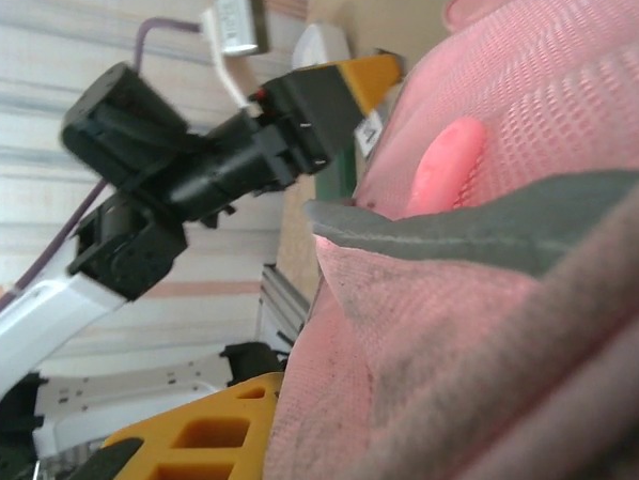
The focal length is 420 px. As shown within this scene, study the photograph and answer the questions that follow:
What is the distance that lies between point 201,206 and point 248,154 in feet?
0.197

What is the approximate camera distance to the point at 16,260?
25.86 inches

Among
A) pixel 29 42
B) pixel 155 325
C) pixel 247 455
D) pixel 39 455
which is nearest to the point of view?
pixel 247 455

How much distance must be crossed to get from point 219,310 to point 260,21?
2.155ft

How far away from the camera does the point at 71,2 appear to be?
0.590m

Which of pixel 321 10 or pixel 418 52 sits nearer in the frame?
pixel 418 52

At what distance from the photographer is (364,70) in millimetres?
251

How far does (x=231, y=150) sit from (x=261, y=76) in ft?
1.612

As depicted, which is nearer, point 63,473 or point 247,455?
point 247,455

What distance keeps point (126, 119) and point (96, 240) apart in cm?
10.0

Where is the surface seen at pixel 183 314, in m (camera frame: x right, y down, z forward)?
(-0.261, 0.143, 0.808)

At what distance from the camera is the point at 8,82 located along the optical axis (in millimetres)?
585

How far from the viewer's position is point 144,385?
1.524ft

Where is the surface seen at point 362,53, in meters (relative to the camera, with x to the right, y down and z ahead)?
(0.054, -0.232, 0.522)

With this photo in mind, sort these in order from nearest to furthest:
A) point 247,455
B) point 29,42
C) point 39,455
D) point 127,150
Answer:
1. point 247,455
2. point 127,150
3. point 39,455
4. point 29,42

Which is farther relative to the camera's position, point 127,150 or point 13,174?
point 13,174

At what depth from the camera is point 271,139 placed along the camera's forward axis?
0.268 metres

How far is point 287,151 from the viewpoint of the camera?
27.2 centimetres

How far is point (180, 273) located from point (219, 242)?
91 mm

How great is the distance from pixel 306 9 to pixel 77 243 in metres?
0.586

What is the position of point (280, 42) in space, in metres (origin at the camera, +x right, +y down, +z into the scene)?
(-0.068, -0.343, 0.727)

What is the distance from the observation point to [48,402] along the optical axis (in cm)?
41.9

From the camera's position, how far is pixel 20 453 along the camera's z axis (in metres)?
0.386
